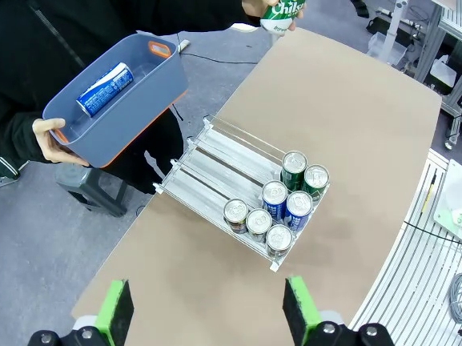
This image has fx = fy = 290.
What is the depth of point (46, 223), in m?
1.875
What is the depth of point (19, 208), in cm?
198.2
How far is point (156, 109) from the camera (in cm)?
58.8
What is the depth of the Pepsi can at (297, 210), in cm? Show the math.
Real span ~ 4.8 cm
Edges: (286, 209), (310, 212)
Span in the image = sqrt((310 - 286)**2 + (212 - 209)**2) = 24 px
Depth = focal length * real span / span in the image = 290 * 4.8 / 24 = 58.0 cm
